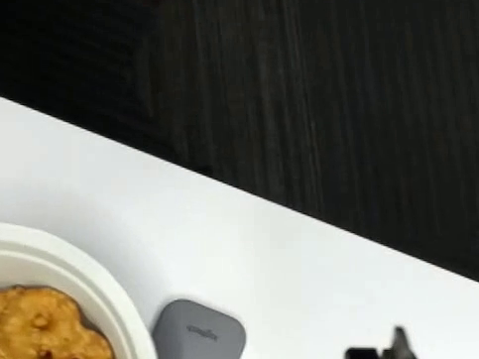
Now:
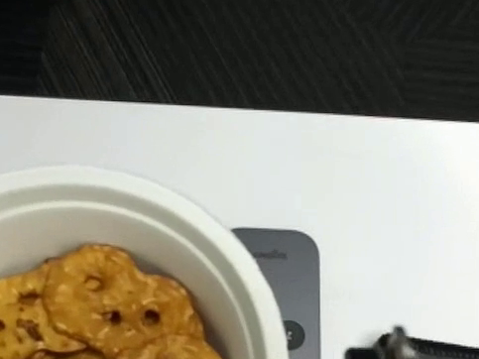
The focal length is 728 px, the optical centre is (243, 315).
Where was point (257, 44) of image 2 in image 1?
[400, 3]
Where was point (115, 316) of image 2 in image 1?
[47, 356]
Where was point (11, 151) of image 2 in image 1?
[30, 167]
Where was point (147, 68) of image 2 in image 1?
out of view
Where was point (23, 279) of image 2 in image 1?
out of view
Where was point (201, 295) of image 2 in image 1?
out of view
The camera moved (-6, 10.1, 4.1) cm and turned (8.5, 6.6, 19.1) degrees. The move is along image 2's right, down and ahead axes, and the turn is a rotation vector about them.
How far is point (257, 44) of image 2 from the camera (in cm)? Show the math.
Same point in image 1: (400, 3)
Lens distortion: small
Corrected for the turn = (400, 3) rotated by (-8.5, -6.6, -19.1) degrees = (223, 107)
Parallax in y = 107 − 44 = 63 px
Pixels from centre = 107 − 315 = -208 px
Depth = (focal length × move down − pixels from centre × move ahead) ÷ parallax = (728 × 10.1 − (-208) × 4.1) ÷ 63 = (7352.8 − (-852.8)) ÷ 63 = 8205.6 ÷ 63 = 130.2 cm
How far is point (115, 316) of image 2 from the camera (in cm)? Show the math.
Same point in image 1: (47, 356)
Lens distortion: small
Corrected for the turn = (47, 356) rotated by (-8.5, -6.6, -19.1) degrees = (-7, 549)
Parallax in y = 549 − 316 = 233 px
Pixels from centre = 549 − 315 = 234 px
Depth = (focal length × move down − pixels from centre × move ahead) ÷ parallax = (728 × 10.1 − 234 × 4.1) ÷ 233 = (7352.8 − 959.4) ÷ 233 = 6393.4 ÷ 233 = 27.4 cm
